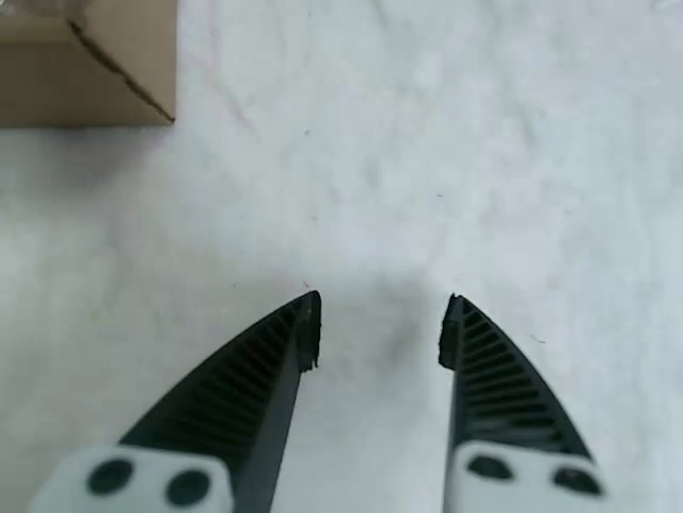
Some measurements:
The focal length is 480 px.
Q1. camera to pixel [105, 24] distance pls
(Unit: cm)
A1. It's roughly 10.5 cm from the lens.

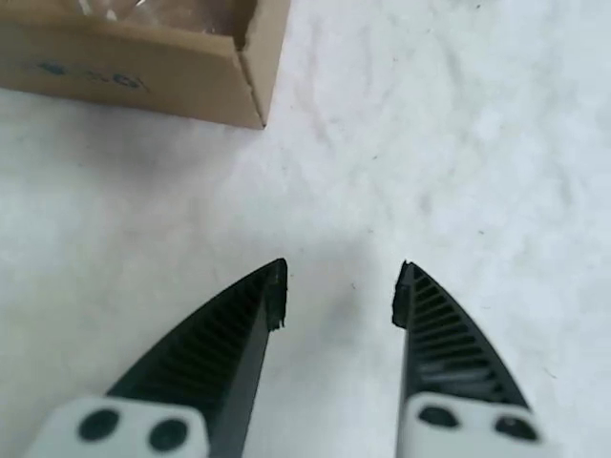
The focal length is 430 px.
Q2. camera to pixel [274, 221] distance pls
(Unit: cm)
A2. It's roughly 15.7 cm from the lens.

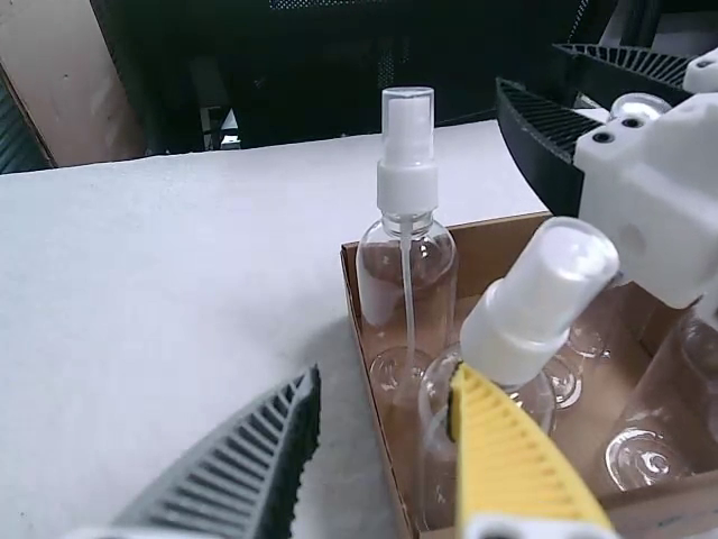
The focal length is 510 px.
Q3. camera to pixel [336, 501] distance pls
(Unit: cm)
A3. It's roughly 23.0 cm from the lens.

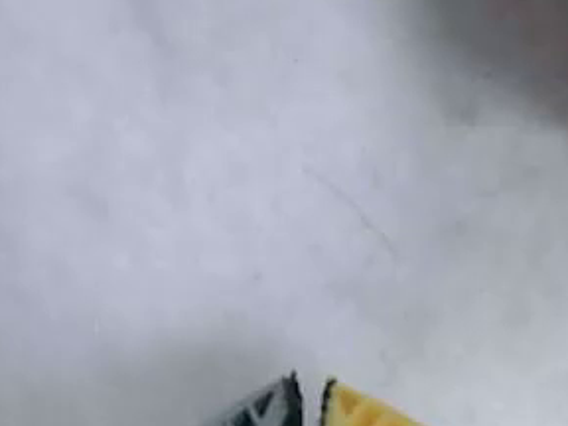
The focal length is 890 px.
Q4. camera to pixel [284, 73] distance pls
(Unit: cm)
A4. It's roughly 16.8 cm from the lens.

